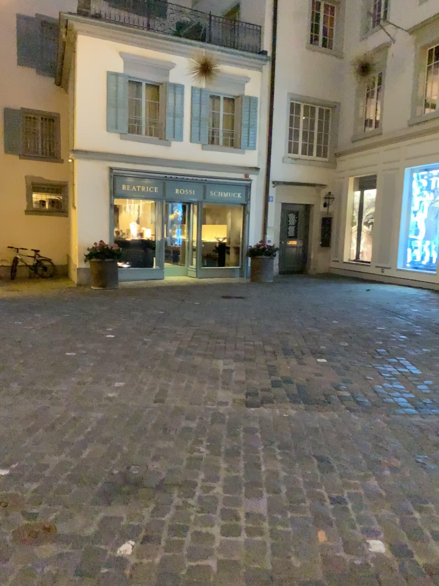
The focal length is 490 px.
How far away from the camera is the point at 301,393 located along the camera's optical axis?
12.8 feet

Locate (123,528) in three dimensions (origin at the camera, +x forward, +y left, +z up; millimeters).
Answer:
(2068, 405, -1031)

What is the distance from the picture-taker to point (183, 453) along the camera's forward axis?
2.81 m

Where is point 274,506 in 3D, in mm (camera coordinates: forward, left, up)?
(2264, -260, -1022)

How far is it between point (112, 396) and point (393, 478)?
212cm

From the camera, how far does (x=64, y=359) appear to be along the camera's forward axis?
472 cm

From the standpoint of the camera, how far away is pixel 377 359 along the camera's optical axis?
4902 millimetres

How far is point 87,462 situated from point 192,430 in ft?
2.40

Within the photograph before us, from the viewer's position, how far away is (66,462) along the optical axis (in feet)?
8.70

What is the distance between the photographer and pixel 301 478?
2537 millimetres

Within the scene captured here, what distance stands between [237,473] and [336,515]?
0.57 metres

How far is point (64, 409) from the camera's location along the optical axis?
344cm

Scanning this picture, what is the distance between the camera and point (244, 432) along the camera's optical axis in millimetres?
3123

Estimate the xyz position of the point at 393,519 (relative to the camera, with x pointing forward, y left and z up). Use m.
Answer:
(2.18, -0.78, -1.04)

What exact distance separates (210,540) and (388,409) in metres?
2.06

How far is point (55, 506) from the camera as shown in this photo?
2225 millimetres
